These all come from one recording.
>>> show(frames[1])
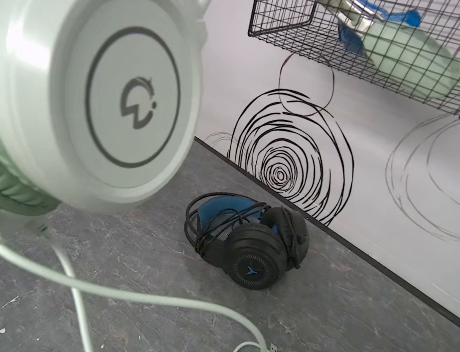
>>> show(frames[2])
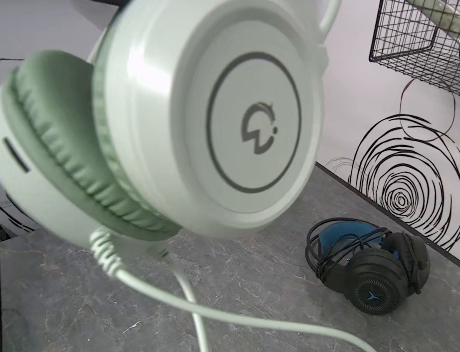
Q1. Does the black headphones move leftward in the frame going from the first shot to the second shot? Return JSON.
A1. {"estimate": "no"}

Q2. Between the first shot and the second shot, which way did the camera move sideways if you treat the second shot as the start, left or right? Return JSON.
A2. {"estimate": "right"}

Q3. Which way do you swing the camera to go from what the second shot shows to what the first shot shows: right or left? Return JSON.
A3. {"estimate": "right"}

